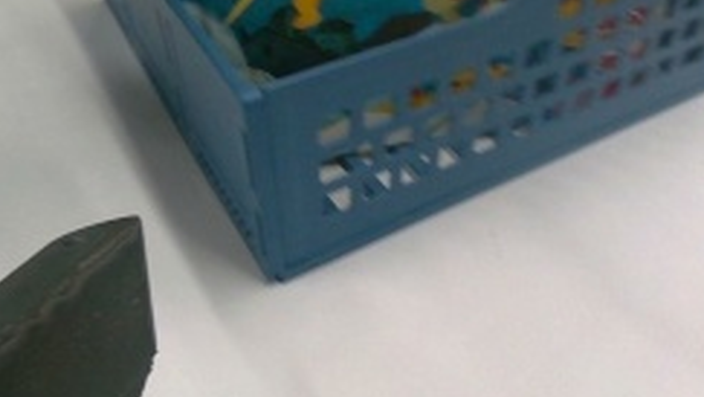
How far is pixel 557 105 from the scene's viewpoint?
0.876 ft

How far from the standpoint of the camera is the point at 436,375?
0.717ft

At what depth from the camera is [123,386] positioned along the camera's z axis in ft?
0.27

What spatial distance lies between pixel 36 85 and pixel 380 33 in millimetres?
194

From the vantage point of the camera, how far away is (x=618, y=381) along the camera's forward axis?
0.22 meters

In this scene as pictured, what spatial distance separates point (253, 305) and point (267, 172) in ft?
0.20

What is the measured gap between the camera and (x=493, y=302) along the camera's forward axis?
0.24 m

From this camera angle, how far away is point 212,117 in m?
0.23

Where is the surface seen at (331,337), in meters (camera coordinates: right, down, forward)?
(-0.007, 0.051, 0.229)

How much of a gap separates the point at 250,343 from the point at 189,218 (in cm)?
6.9

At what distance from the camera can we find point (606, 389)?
0.21 meters

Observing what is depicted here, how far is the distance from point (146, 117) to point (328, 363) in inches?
6.57

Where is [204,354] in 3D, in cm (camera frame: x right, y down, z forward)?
(-5.2, 5.6, 22.5)

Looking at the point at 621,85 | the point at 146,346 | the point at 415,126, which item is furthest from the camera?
the point at 621,85

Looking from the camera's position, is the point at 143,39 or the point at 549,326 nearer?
the point at 549,326

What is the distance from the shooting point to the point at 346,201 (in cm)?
24.8

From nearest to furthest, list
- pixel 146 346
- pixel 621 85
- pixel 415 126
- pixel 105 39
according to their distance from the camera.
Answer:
1. pixel 146 346
2. pixel 415 126
3. pixel 621 85
4. pixel 105 39

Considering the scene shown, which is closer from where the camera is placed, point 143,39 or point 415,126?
point 415,126

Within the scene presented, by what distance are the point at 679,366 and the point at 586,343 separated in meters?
0.03

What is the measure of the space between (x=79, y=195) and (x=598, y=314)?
0.731 ft

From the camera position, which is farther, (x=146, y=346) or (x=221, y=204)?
(x=221, y=204)

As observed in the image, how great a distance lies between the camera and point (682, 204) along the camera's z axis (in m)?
0.27

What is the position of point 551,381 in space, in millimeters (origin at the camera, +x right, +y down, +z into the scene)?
(70, 64, 216)
